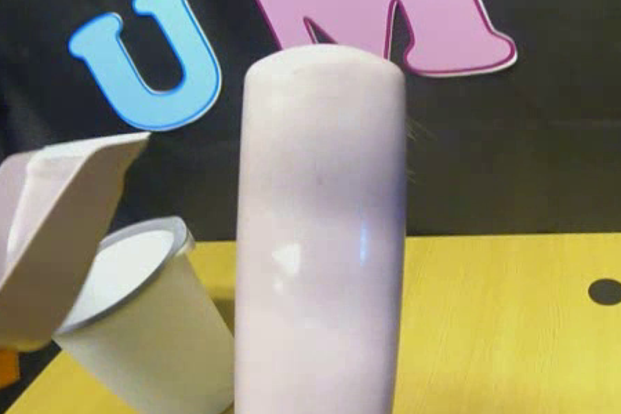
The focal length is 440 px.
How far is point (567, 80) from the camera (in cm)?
42.5
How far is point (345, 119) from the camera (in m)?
0.088
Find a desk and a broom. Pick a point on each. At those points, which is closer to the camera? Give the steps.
Desk: pixel (544, 374), depth ~ 41.9 cm
Broom: pixel (313, 307), depth ~ 8.9 cm
Comparison: 8.9 < 41.9
Closer: broom
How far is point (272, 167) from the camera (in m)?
0.091
